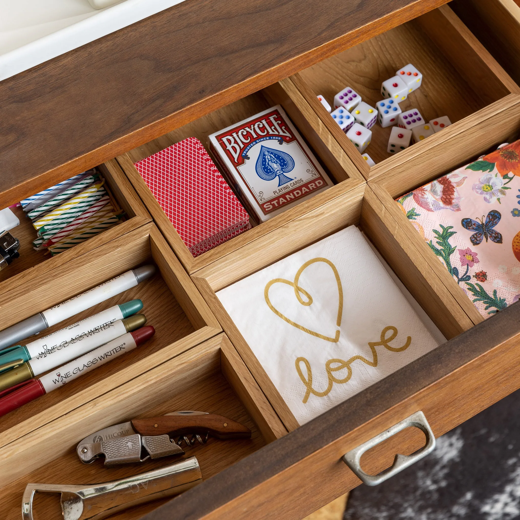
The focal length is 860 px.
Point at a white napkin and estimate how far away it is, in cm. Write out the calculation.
Location: (326, 322)
Endpoints: (229, 314), (441, 336)
Size in the image = √((441 − 229)² + (336 − 314)²) = 213 px
Actual size ≈ 17.2 cm
Depth = focal length × actual size ÷ size in the image = 860 × 17.2 ÷ 213 = 69.4 cm
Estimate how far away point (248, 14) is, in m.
0.563
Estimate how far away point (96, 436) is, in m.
0.654
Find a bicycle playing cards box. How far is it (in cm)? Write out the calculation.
Location: (268, 163)
Endpoints: (228, 127), (307, 198)
Size in the image = √((307 − 228)² + (198 − 127)²) = 106 px
Actual size ≈ 9.1 cm
Depth = focal length × actual size ÷ size in the image = 860 × 9.1 ÷ 106 = 73.8 cm
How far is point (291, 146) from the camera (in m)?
0.742
